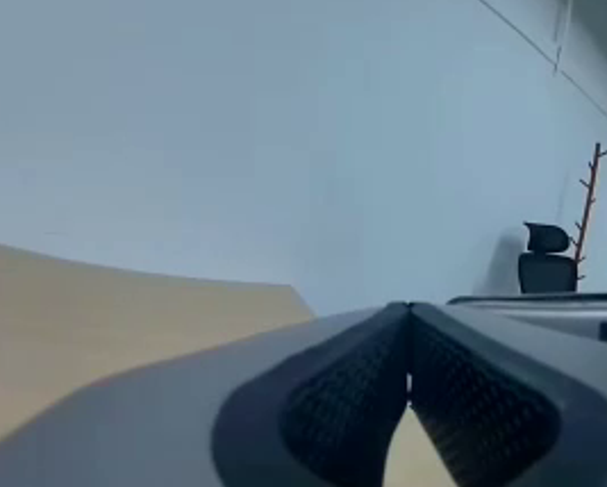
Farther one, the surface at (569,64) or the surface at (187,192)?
the surface at (569,64)
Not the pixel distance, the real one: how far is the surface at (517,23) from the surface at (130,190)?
~1.85 meters
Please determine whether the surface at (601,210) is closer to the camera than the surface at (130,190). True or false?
false
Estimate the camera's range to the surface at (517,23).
~1.27 meters
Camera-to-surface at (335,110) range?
~1.08 meters
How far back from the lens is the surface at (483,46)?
~1.23 meters
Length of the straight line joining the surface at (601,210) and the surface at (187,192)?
~3.12 meters
